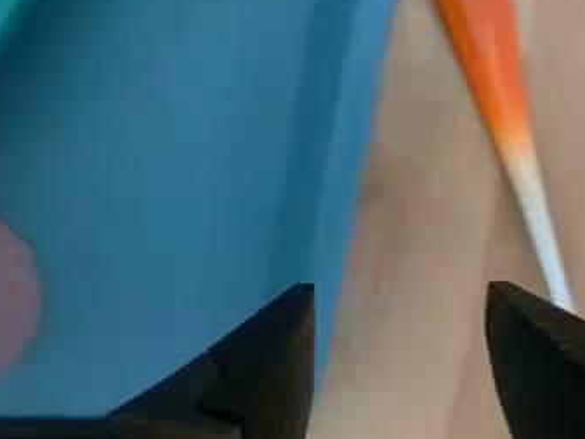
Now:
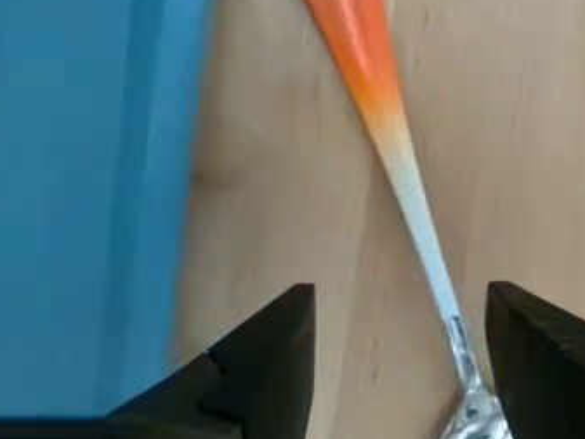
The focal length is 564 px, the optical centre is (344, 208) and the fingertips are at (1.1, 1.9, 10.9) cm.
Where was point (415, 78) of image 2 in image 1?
[541, 105]
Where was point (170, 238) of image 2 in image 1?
[338, 238]
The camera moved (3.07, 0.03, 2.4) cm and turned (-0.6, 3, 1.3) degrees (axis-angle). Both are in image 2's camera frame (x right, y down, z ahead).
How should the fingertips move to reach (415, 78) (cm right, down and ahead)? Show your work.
Same point in image 1: (541, 105)
Lens distortion: small
Without the rotation = (541, 105) rotated by (0.6, -3, -1.3) degrees = (506, 97)
Disparity in x = 506 − 415 = 91 px
Pixels from centre = 506 − 344 = 162 px
Depth = (focal length × move right − pixels from centre × move ahead) / disparity = (564 × 3.07 − 162 × 2.4) / 91 = (1731.48 − 388.8) / 91 = 1342.68 / 91 = 14.8 cm
Right of the camera = (x − centre x) × depth / focal length = (415 − 344) × 14.8 / 564 = 1.9 cm
Down from the camera = (y − centre y) × depth / focal length = (78 − 208) × 14.8 / 564 = -3.4 cm
Offset = (right, down, depth) − fingertips = (1.9, -3.4, 14.8) − (1.1, 1.9, 10.9) = (0.8, -5.3, 3.9) cm
Would closing now pinch that exact spot? no
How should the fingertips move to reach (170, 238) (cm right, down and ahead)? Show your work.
Same point in image 1: (338, 238)
Lens distortion: small
Without the rotation = (338, 238) rotated by (0.6, -3, -1.3) degrees = (309, 233)
Disparity in x = 309 − 170 = 139 px
Pixels from centre = 309 − 344 = -35 px
Depth = (focal length × move right − pixels from centre × move ahead) / disparity = (564 × 3.07 − (-35) × 2.4) / 139 = (1731.48 − (-84)) / 139 = 1815.48 / 139 = 13.1 cm
Right of the camera = (x − centre x) × depth / focal length = (170 − 344) × 13.1 / 564 = -4.0 cm
Down from the camera = (y − centre y) × depth / focal length = (238 − 208) × 13.1 / 564 = 0.7 cm
Offset = (right, down, depth) − fingertips = (-4.0, 0.7, 13.1) − (1.1, 1.9, 10.9) = (-5.1, -1.2, 2.2) cm
Would closing now pinch that exact spot? no
